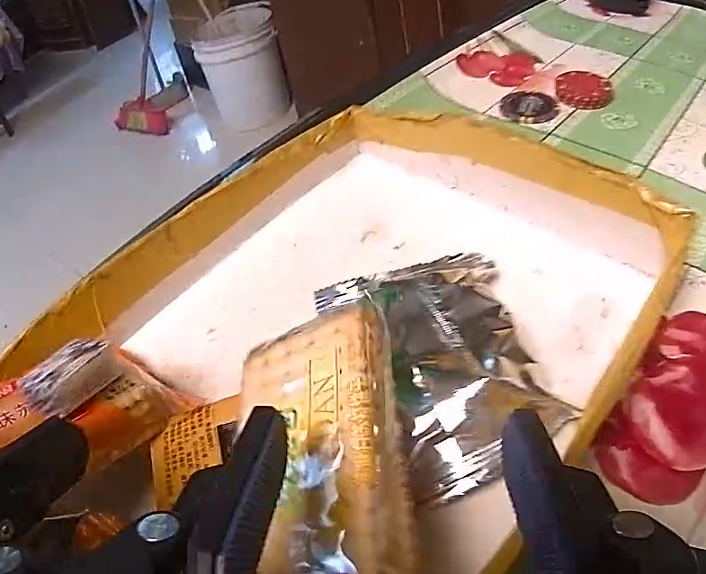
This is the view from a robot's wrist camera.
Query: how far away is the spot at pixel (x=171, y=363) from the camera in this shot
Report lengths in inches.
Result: 8.9
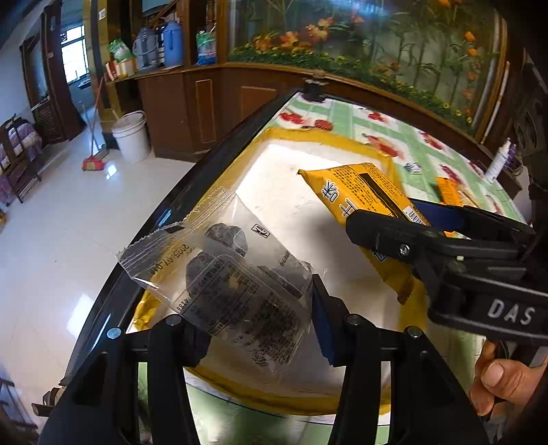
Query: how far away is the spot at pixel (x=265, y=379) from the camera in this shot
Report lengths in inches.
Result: 4.5
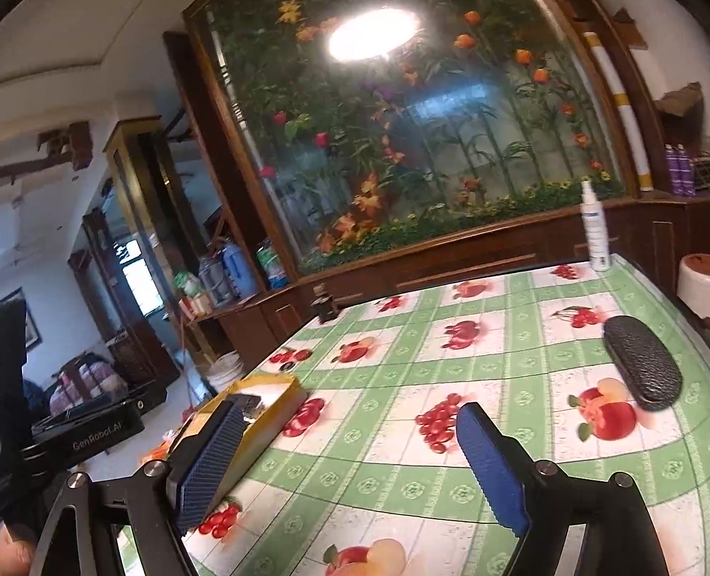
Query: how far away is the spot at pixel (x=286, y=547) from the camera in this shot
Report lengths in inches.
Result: 8.1
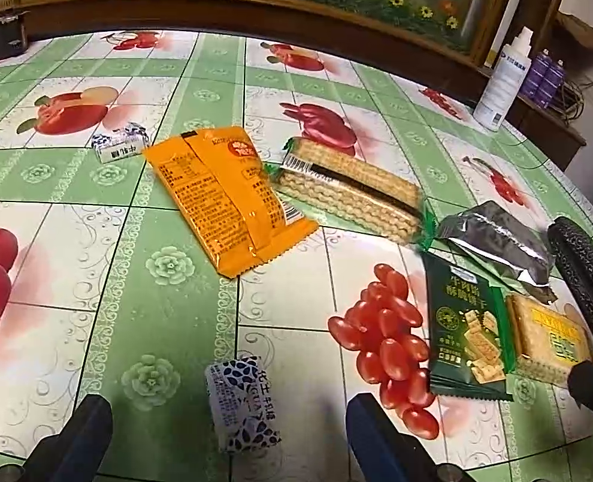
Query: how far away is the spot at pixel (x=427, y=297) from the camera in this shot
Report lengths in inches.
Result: 7.6
